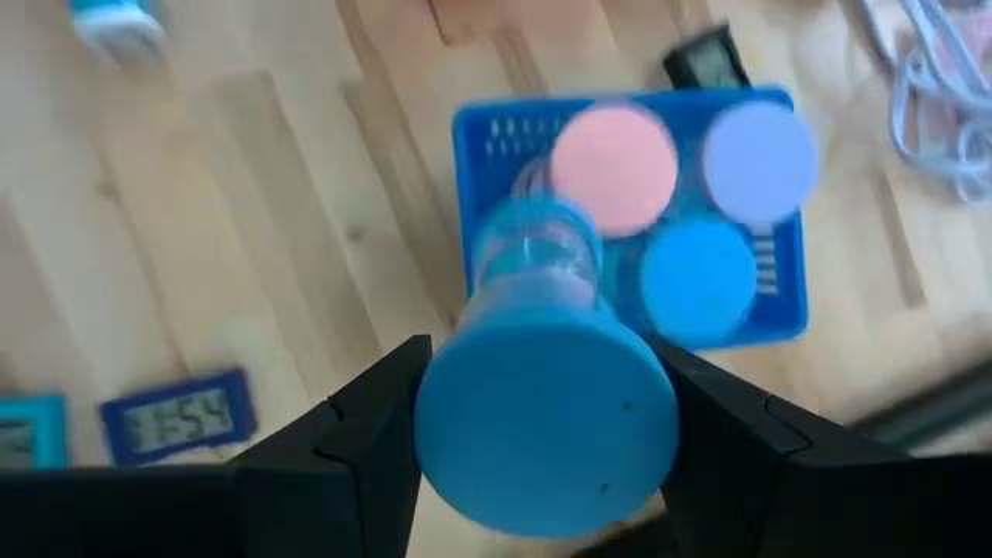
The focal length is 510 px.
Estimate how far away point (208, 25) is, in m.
0.25
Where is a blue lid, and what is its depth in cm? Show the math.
Pixel: (546, 416)
Edges: (416, 429), (677, 416)
Apparent size = √((677 − 416)² + (429 − 416)²) = 261 px
Physical size ≈ 4.1 cm
Depth = focal length × physical size ÷ apparent size = 510 × 4.1 ÷ 261 = 8.0 cm
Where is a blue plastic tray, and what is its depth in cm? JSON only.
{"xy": [504, 130], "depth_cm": 21.0}
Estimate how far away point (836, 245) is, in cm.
28.9
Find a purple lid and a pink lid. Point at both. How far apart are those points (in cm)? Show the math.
Purple lid: at (760, 149), depth ≈ 17.4 cm
Pink lid: at (614, 161), depth ≈ 16.9 cm
Difference across the image ≈ 5.2 cm
Depth difference = 17.4 − 16.9 = 0.5 cm
Total distance = √(difference across the image² + depth difference²) = √(5.2² + 0.5²) = 5.2 cm
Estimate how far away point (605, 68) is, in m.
0.27
